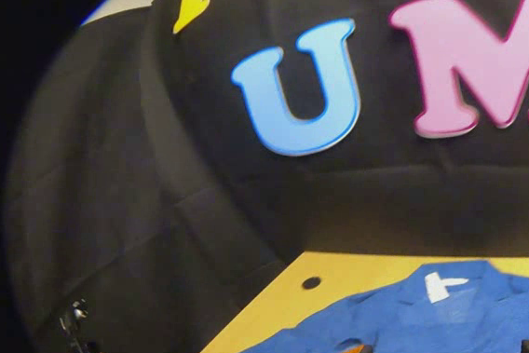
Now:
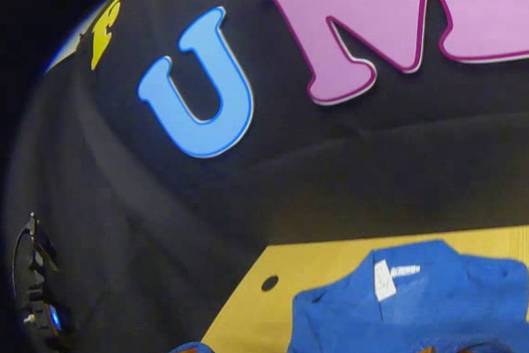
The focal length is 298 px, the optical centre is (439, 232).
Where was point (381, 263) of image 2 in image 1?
[432, 274]
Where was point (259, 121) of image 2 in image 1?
[355, 134]
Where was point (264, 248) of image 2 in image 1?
[302, 252]
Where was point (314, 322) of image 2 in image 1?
[370, 315]
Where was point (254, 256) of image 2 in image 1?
[290, 257]
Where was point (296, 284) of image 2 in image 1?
[342, 285]
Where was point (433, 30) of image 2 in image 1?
[528, 99]
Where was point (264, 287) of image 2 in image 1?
[304, 285]
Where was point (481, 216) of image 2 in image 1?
[518, 246]
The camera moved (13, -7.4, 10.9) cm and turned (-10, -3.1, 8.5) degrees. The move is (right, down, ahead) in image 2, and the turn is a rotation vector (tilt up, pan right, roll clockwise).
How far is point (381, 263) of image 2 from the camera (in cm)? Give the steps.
In image 1: (432, 274)
Lens distortion: too large to triangulate
Estimated depth ≈ 53.5 cm
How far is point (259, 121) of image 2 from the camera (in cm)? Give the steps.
In image 1: (355, 134)
Lens distortion: too large to triangulate
Estimated depth ≈ 41.2 cm
